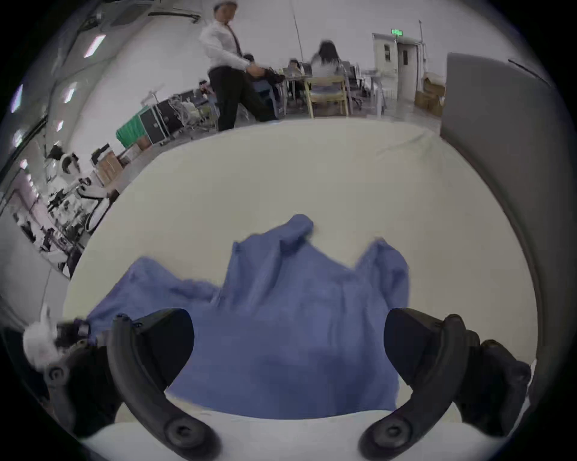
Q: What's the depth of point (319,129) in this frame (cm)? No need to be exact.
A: 71 centimeters
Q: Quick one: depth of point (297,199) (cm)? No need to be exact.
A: 41 centimeters
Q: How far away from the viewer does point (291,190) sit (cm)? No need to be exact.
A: 44 centimeters
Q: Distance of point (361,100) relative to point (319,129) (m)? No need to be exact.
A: 3.94 meters
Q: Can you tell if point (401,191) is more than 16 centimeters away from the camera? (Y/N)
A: Y
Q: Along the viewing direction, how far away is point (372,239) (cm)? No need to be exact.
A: 31 centimeters
